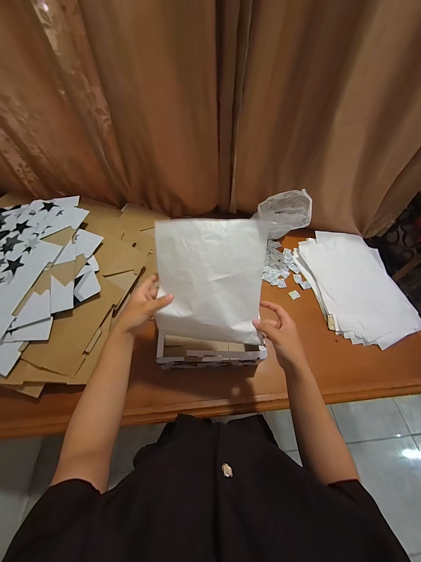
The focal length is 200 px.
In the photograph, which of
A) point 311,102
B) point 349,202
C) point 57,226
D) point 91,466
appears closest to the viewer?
point 91,466

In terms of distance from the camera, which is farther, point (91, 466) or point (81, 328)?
point (81, 328)

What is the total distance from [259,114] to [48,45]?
528 mm

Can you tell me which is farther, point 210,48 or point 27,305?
point 27,305

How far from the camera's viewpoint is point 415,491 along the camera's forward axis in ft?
3.118

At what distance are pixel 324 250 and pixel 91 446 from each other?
880 millimetres

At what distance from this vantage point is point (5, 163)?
72.6cm

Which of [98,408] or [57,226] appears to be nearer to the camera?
[98,408]

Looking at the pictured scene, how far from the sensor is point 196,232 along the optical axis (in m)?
0.361

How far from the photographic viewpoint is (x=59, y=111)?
0.569 m

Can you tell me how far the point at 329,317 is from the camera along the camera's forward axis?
66.2 cm

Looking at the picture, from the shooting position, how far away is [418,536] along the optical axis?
0.876 meters

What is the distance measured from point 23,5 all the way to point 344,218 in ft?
3.322

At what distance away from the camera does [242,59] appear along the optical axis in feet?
1.495

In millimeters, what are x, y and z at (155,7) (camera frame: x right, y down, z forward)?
(-110, -550, 408)

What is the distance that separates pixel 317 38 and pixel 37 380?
102.5 centimetres

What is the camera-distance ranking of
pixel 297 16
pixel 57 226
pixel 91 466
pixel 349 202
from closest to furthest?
pixel 91 466, pixel 297 16, pixel 57 226, pixel 349 202

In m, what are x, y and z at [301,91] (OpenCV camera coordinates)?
(0.241, -0.498, 0.535)

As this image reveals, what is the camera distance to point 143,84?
504 millimetres

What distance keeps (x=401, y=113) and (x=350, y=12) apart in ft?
0.988

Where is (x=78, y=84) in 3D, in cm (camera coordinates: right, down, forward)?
(-32.9, -48.8, 50.6)

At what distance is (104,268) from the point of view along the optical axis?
23.77 inches

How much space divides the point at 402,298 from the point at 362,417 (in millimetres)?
901
